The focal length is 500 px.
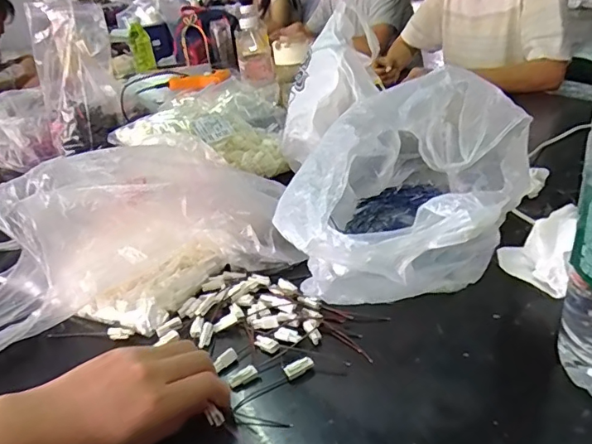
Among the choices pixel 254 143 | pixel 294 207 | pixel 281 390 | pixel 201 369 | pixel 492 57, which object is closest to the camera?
pixel 201 369

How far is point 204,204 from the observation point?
21.70 inches

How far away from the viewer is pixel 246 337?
0.523 m

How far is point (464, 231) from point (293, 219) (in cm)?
15.8

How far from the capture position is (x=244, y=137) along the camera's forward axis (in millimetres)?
873

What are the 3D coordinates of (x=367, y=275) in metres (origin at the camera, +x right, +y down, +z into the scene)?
(0.067, 0.051, 0.472)

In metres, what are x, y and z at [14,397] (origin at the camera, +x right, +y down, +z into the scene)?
(-0.207, 0.129, 0.365)

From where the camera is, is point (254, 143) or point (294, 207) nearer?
point (294, 207)

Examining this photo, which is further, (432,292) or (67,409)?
(432,292)

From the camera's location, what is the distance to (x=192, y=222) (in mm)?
544

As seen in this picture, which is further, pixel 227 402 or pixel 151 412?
pixel 227 402

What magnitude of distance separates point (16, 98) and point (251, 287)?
3.441 ft

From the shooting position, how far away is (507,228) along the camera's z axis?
0.613m

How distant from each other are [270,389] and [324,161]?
0.228 meters

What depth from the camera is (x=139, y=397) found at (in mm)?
364

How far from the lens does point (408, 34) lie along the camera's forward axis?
5.475 feet

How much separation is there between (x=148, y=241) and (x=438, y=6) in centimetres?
137.2

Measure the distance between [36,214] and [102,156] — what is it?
0.108 m

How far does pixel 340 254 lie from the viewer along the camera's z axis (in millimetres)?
458

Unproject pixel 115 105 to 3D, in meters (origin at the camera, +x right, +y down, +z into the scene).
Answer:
(-0.388, -0.250, 1.065)

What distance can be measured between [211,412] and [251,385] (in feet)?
0.191

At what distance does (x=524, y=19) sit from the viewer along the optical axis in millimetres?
1235

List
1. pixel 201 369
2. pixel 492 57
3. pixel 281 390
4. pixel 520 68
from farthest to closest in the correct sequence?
pixel 492 57 → pixel 520 68 → pixel 281 390 → pixel 201 369
